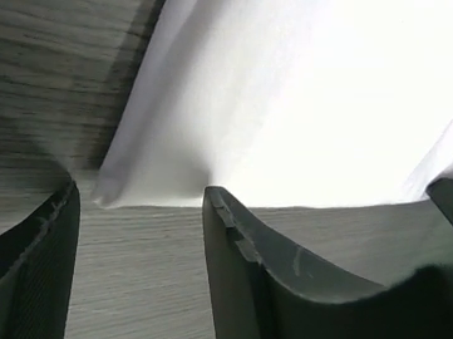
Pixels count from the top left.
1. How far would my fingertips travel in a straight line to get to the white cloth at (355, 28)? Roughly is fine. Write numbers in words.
ten centimetres
